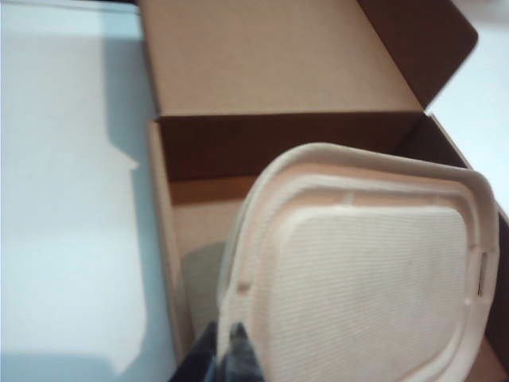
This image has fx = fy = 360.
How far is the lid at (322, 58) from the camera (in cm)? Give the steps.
Actual size ~ 21.5 cm
Opposite edges: (149, 58), (464, 58)
Size in pixels = 464 - 149 = 315 px
Depth = focal length * actual size / size in pixels = 360 * 21.5 / 315 = 24.6 cm
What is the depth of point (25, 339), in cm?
18.0
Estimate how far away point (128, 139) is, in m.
0.268
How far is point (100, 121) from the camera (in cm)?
27.1
